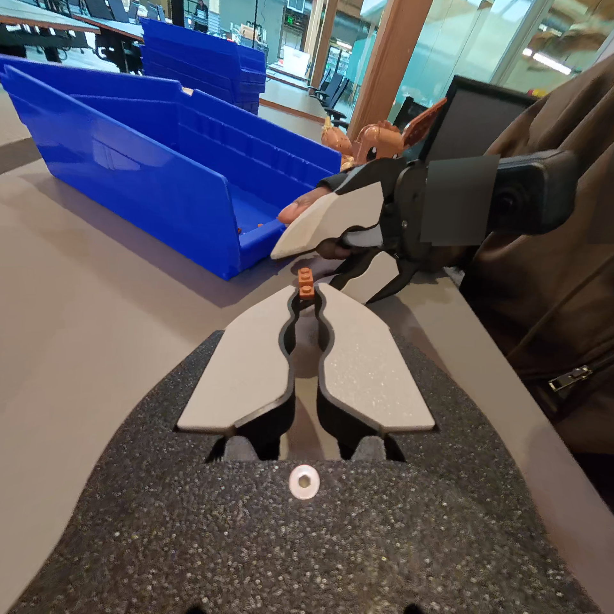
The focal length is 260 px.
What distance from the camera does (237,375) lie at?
7.7 cm

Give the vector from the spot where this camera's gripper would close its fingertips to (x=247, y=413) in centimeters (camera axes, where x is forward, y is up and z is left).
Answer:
(-7.7, -3.7, 1.5)

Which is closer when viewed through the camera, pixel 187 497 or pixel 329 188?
pixel 187 497

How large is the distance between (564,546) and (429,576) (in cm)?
22.2

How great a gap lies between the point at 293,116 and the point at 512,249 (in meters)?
1.563

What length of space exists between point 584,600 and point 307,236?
15.0cm

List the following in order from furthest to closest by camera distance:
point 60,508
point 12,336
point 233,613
point 12,336 → point 60,508 → point 233,613

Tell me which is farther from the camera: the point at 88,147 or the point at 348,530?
the point at 88,147

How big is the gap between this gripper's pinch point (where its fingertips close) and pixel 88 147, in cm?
25.7

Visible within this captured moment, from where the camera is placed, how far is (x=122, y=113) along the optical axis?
33.6 centimetres

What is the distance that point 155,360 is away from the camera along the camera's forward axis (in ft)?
0.589

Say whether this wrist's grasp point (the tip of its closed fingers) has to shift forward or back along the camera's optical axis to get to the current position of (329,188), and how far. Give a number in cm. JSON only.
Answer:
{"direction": "forward", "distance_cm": 3.9}

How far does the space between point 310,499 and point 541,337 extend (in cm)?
31.2

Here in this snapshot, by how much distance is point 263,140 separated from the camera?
0.360m

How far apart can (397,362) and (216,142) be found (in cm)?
43.9

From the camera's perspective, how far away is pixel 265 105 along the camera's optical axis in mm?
1494

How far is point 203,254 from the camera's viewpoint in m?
0.244

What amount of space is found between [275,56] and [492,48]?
403.1 cm

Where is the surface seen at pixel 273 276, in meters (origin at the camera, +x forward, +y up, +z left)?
(0.280, 0.033, 0.036)

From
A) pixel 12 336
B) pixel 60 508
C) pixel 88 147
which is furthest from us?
pixel 88 147

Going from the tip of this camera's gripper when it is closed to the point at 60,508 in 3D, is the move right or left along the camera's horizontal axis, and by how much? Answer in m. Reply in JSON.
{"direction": "left", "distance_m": 0.112}

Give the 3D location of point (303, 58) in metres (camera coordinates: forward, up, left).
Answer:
(4.631, 4.470, 0.055)

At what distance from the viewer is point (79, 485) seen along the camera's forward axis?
12.5 cm

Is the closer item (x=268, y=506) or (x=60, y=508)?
(x=268, y=506)

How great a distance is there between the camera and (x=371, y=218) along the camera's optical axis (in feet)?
0.590

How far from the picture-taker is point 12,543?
107 mm

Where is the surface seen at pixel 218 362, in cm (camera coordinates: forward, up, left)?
(8.1, -1.8, 2.8)
